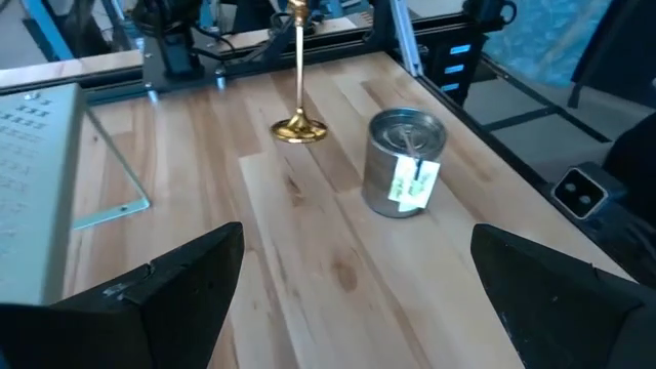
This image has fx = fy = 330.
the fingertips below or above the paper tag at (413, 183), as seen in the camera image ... below
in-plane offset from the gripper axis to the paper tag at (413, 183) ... right by 67 mm; down by 48 mm
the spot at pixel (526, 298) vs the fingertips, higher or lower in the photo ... lower
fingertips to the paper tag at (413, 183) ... 215 mm
